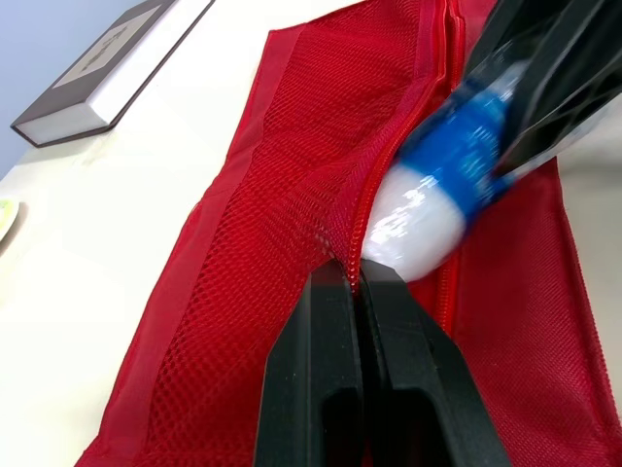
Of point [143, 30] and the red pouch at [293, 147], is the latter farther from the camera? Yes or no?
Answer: no
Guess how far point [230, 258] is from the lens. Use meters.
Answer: 0.135 meters from the camera.
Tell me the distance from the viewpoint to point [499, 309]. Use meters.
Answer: Close to 0.111 meters.
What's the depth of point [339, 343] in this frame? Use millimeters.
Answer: The camera is 63 millimeters from point [339, 343].
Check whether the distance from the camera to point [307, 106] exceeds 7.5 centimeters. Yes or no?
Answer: yes
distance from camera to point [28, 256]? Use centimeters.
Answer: Close to 29.2 centimeters.
